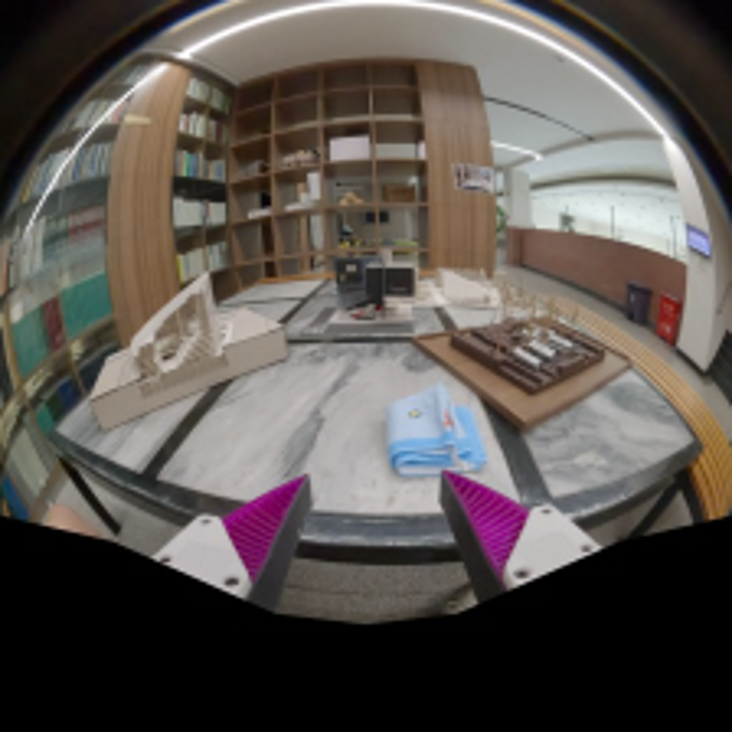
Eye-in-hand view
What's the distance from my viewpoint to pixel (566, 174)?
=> 13.0 ft
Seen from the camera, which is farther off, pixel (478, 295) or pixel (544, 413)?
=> pixel (478, 295)
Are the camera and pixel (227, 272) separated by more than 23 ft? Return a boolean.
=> false
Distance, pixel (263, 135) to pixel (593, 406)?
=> 11.2 ft
